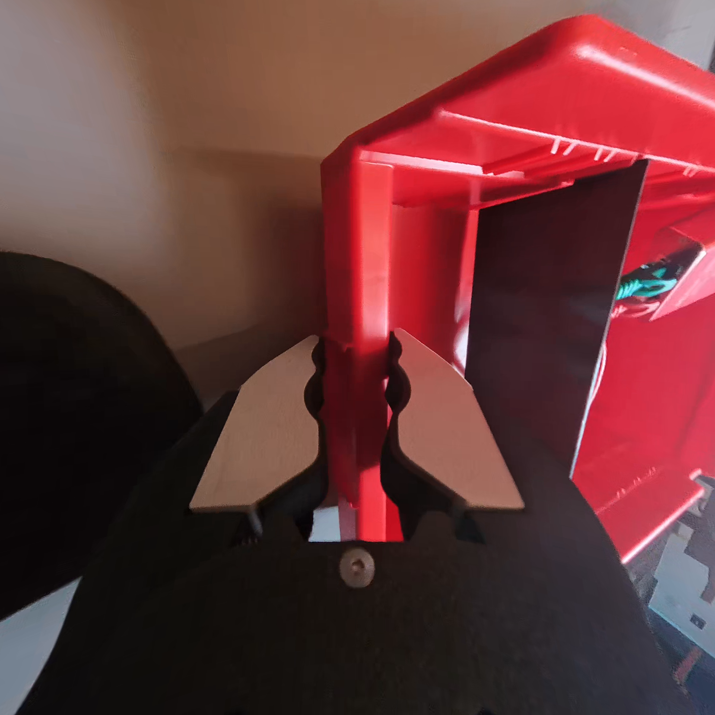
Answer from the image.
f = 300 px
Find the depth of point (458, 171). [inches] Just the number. 4.2
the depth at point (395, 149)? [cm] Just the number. 9.0
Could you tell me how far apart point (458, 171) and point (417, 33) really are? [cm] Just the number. 9.0
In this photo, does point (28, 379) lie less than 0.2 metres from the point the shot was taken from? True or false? True.
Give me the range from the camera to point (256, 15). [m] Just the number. 0.112
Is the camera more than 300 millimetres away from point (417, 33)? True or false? False.
